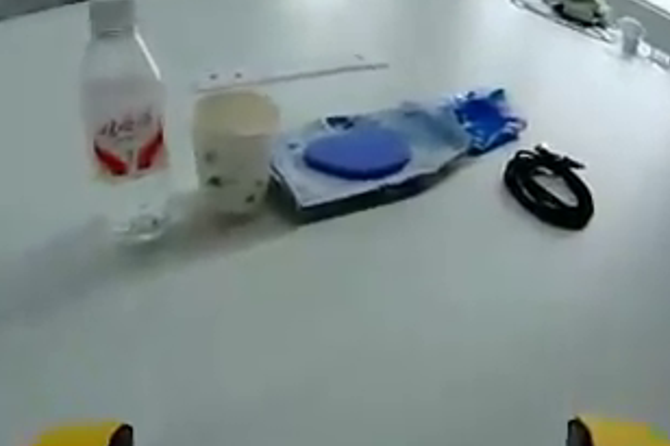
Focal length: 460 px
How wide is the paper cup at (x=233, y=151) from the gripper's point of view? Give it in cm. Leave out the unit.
5.6

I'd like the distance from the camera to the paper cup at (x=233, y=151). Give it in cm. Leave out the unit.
31.0

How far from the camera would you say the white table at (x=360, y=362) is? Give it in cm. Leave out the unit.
27.1

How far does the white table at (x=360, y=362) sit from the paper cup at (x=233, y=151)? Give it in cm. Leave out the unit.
16.5

